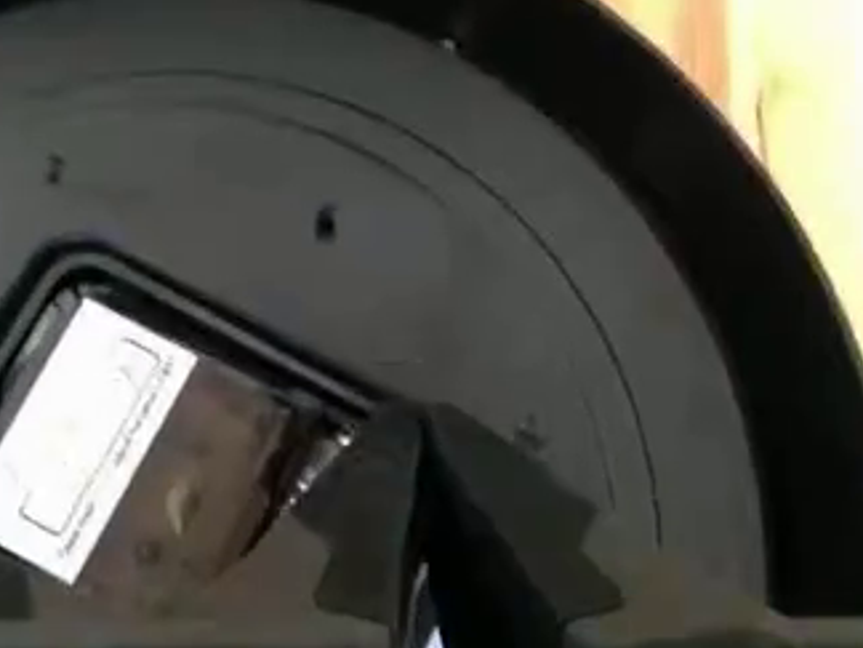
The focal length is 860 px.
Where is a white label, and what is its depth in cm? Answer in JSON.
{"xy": [43, 497], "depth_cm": 13.0}
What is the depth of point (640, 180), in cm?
15.1
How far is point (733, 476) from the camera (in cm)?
14.4
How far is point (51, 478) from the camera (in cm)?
13.0
